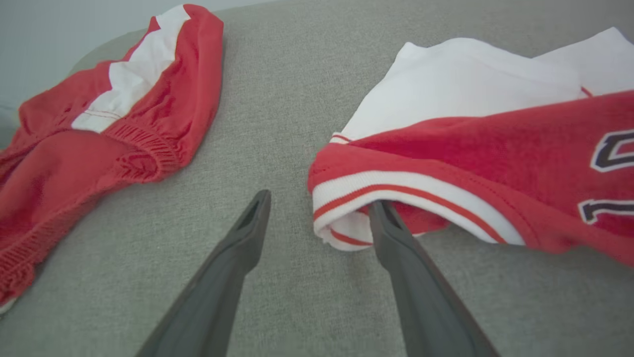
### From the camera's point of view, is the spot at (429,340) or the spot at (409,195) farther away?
spot at (409,195)

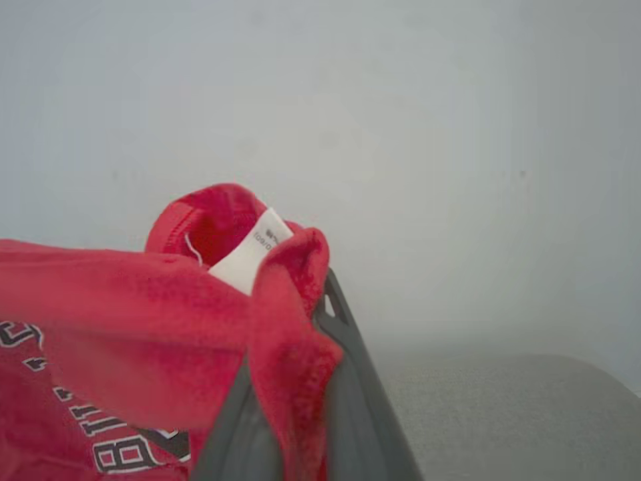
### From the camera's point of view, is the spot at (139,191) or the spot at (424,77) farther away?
spot at (139,191)

